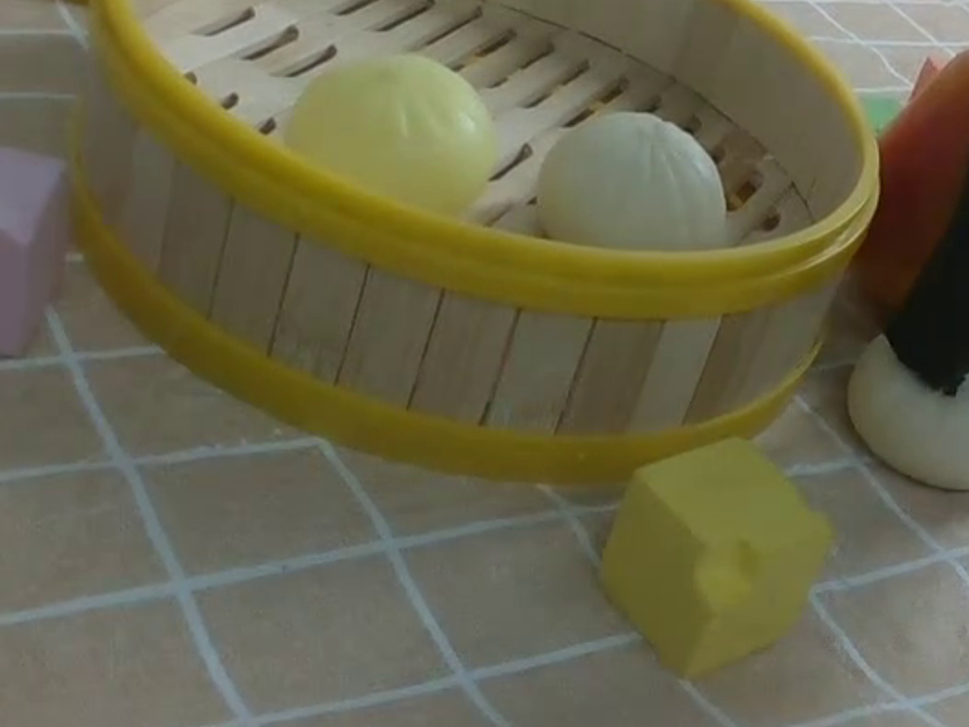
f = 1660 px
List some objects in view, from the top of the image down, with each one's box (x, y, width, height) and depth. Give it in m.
1. pale yellow ball: [281, 55, 217, 162]; 0.412 m
2. yellow cube: [601, 440, 232, 237]; 0.355 m

